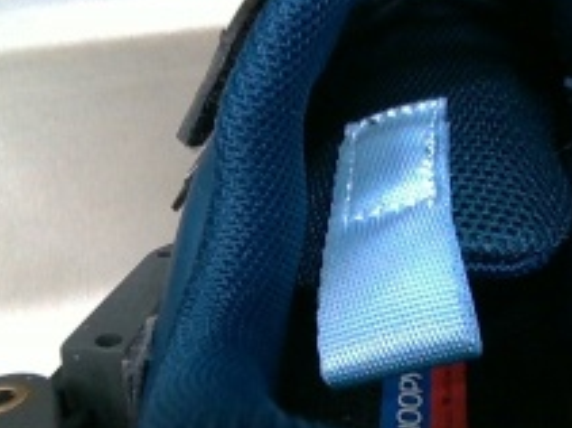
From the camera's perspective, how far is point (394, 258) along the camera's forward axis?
7.3 cm

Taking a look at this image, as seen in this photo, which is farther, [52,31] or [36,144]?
[52,31]

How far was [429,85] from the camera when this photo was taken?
0.084 m

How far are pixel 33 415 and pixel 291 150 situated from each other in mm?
44

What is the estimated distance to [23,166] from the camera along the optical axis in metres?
0.206

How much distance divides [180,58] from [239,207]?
0.615 ft

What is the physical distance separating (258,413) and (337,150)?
41 mm

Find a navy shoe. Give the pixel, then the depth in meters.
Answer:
(443, 261), 0.070 meters

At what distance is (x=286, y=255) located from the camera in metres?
0.073

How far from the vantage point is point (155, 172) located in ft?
0.657

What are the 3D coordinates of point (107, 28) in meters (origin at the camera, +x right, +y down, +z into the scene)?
(-0.074, -0.078, 0.263)

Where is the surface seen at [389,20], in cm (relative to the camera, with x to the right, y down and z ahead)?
(1.6, -2.9, 9.0)

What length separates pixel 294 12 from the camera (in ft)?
0.248

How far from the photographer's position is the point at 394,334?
0.224 feet

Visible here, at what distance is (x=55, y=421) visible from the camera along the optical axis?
70 millimetres

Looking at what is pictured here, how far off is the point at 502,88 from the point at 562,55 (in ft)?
0.036

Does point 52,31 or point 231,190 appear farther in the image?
point 52,31
